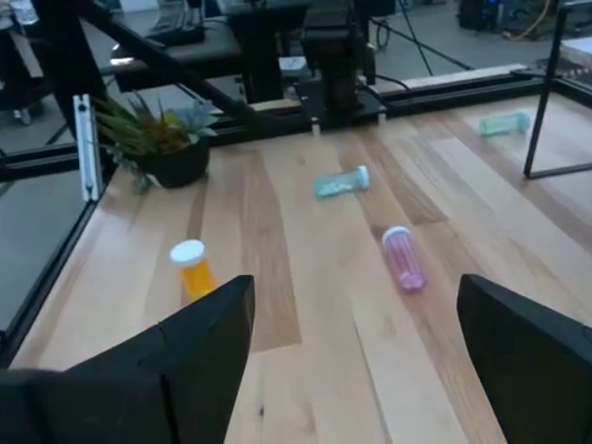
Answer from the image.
Question: To center the gripper on the pink bottle at x=402, y=259, go left or right?
Answer: Right.

Question: How much more forward travel do the fingers need to be level with the teal bottle at x=342, y=184?
Answer: 367mm.

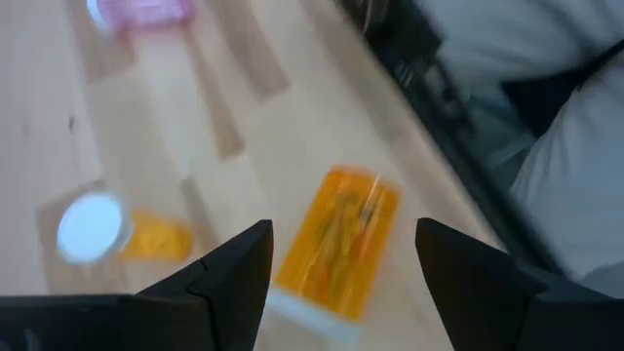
Question: How much more forward travel do the fingers need to be level with the large orange medicine bottle at x=336, y=243?
Answer: 47mm.

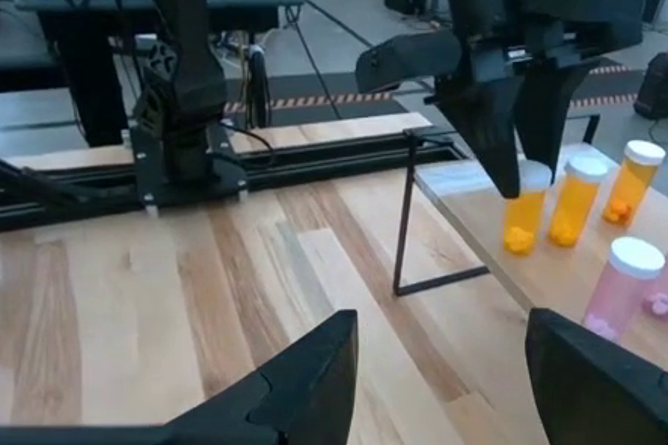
Question: How much more forward travel do the fingers need to be level with the held orange bottle at x=523, y=216?
Answer: 212mm.

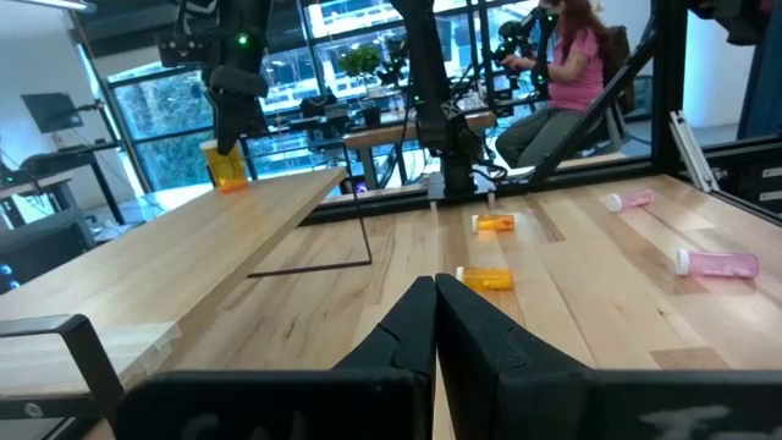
Question: How much more forward travel do the fingers need to be level with the orange bottle at x=225, y=168?
Answer: 387mm.

